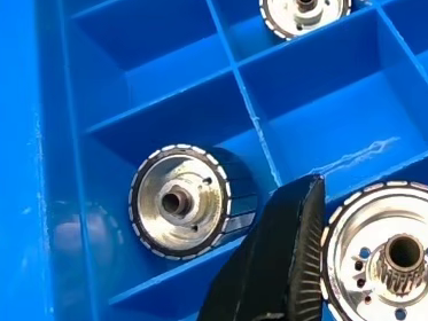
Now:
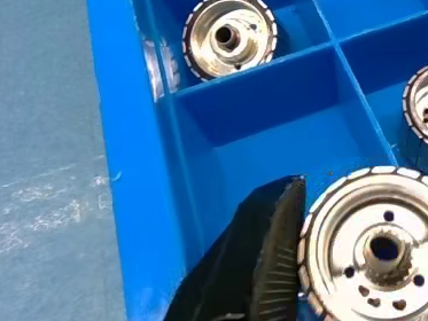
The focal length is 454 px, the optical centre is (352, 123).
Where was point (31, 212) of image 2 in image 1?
out of view
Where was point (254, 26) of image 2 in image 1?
[207, 181]
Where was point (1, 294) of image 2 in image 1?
out of view
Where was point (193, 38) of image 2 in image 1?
[140, 202]
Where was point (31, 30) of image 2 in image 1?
out of view
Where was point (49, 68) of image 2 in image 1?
hidden
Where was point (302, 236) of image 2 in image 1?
on the gripper
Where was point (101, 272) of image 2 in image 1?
out of view
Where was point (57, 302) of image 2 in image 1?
out of view
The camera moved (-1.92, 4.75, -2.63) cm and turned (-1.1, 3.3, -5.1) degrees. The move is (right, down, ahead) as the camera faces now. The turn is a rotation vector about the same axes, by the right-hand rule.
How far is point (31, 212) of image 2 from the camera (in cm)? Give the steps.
In image 1: out of view, so can't triangulate
Estimated depth ≈ 16.2 cm
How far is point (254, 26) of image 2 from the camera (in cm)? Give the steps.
In image 1: (207, 181)
Lens distortion: small
Without the rotation = (207, 181) rotated by (1.1, -3.3, 5.1) degrees = (174, 159)
Parallax in y = 159 - 26 = 133 px
Pixels from centre = 159 - 123 = 36 px
Depth = (focal length · move down - pixels from centre · move ahead) / parallax = (454 · 4.75 - 36 · (-2.63)) / 133 = (2156.5 - (-94.68)) / 133 = 2251.18 / 133 = 16.9 cm
